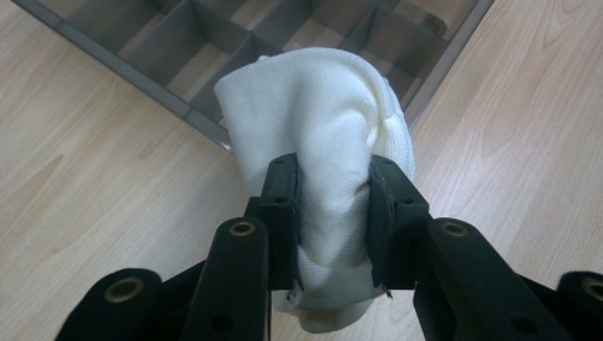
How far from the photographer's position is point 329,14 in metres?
0.273

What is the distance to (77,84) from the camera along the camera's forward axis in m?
0.270

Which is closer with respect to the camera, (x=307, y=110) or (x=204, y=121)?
(x=307, y=110)

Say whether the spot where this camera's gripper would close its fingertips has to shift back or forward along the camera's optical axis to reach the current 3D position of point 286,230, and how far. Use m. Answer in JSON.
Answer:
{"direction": "back", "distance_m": 0.036}

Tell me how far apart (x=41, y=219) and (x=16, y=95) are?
0.119 meters

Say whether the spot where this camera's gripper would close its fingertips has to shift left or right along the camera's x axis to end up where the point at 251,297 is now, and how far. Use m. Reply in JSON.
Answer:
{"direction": "left", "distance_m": 0.018}

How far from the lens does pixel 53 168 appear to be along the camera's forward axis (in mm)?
246

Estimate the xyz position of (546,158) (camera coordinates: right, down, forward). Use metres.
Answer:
(0.202, -0.010, 0.252)

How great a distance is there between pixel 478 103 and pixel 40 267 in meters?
0.371

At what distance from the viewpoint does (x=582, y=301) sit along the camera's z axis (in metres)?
0.056

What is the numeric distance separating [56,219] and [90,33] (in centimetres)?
14.9

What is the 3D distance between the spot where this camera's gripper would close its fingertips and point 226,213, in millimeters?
140

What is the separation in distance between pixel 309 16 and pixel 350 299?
0.264m

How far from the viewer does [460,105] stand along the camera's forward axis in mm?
267

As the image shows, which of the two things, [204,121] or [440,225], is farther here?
[204,121]

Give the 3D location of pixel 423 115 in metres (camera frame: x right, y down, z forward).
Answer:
(0.104, -0.047, 0.263)

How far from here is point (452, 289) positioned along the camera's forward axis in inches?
2.23

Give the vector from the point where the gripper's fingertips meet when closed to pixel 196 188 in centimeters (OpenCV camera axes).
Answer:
(-9.1, 0.6, 12.6)

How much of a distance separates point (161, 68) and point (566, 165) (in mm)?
340

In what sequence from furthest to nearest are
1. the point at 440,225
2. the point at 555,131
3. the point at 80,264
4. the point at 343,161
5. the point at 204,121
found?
the point at 555,131 → the point at 80,264 → the point at 204,121 → the point at 343,161 → the point at 440,225

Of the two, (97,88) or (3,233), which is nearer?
(3,233)

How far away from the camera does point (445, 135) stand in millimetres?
258

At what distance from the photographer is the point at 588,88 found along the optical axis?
274 millimetres

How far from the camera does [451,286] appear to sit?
0.187 feet

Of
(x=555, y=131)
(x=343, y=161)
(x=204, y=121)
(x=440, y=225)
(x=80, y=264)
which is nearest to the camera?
(x=440, y=225)

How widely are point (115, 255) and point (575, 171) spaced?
0.366 m

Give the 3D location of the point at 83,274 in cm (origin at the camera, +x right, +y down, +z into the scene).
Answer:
(-15.8, 7.5, 22.1)
